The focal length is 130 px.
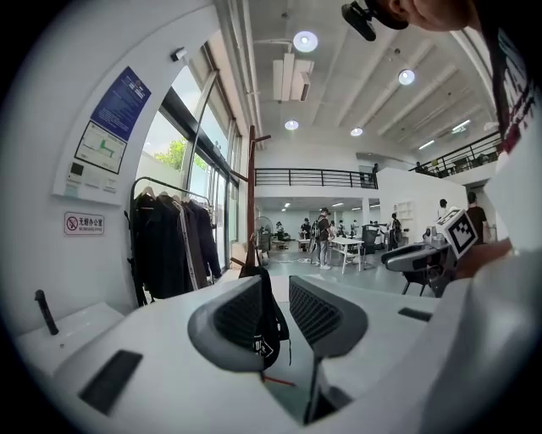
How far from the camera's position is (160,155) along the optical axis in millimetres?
1077

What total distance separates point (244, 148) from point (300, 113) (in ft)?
9.06

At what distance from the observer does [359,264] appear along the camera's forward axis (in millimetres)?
2581

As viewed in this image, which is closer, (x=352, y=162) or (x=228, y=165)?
(x=228, y=165)

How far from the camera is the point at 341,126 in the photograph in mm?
5144

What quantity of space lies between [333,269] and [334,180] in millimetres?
3896

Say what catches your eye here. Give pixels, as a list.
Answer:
- bag [272,331]

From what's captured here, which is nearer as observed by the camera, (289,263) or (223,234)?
(223,234)

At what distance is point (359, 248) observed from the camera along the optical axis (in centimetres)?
264.0

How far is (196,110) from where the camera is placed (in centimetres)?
156.8

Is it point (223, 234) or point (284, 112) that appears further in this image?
point (284, 112)

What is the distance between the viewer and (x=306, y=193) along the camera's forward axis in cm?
524.7

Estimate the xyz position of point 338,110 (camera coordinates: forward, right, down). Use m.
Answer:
(4.049, 2.724, -4.339)

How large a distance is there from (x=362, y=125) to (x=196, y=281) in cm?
745.0

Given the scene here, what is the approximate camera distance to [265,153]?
5385mm

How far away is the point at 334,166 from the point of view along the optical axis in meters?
5.20

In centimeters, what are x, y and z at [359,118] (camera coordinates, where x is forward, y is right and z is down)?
(416.0, 383.4, -428.8)

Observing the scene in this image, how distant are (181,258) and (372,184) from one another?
7.15m
